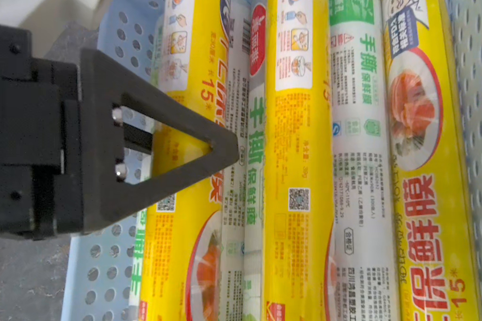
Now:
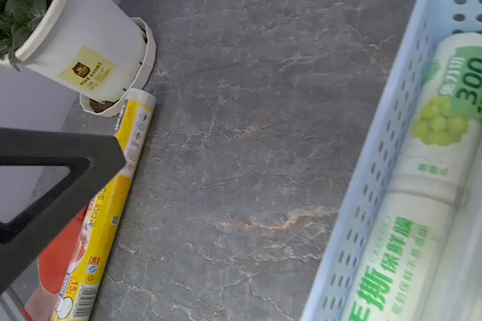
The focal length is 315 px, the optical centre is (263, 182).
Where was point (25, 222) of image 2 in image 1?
moved
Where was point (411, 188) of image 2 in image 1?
hidden
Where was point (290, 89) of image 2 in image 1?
hidden
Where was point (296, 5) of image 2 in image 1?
[77, 39]
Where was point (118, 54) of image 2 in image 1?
out of view
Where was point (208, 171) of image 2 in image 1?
hidden
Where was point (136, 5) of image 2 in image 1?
out of view
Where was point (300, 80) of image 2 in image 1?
hidden
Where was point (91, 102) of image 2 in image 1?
out of view
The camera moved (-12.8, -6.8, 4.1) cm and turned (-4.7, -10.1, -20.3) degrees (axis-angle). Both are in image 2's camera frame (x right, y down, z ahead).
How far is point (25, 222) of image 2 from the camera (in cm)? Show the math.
Same point in image 1: it moved, so can't triangulate
Depth by eye ≈ 11.9 cm
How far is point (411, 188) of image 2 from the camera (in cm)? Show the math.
Same point in image 1: hidden, so can't triangulate
Depth by eye ≈ 21.4 cm
